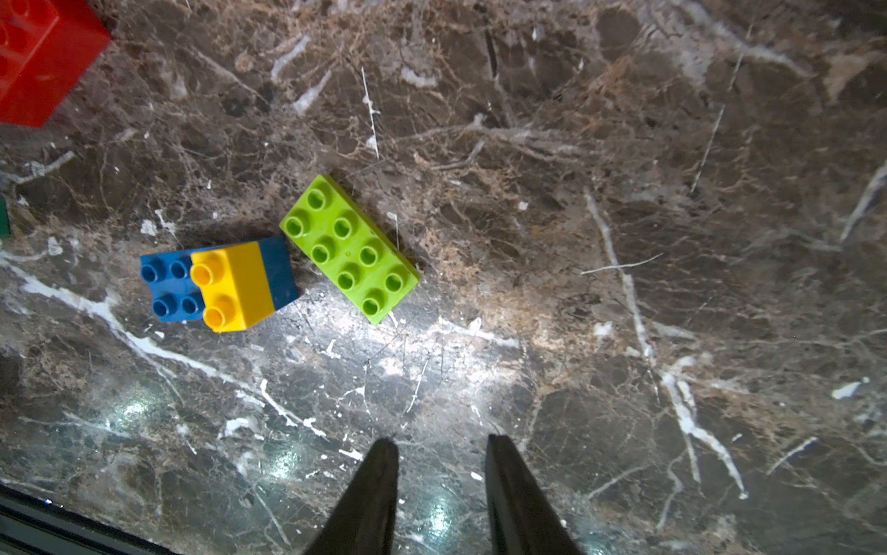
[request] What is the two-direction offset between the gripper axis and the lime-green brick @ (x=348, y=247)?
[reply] Left by 4.5 cm, then up by 3.4 cm.
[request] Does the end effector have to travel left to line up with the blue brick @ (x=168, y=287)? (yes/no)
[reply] Yes.
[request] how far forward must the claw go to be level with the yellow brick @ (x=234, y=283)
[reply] 4.7 cm.
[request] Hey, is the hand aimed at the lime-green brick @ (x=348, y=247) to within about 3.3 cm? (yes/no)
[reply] No.
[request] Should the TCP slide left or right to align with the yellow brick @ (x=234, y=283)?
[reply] Left.
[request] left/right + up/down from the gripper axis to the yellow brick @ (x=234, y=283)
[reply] Left by 8.4 cm, then up by 3.0 cm.
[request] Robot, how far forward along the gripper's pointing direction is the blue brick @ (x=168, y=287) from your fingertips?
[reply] 6.7 cm.
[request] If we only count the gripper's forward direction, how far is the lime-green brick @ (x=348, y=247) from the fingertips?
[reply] 7.2 cm.
